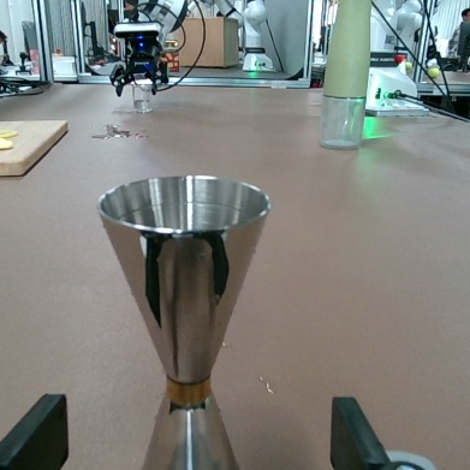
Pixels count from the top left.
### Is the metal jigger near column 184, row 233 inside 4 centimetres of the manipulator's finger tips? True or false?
False

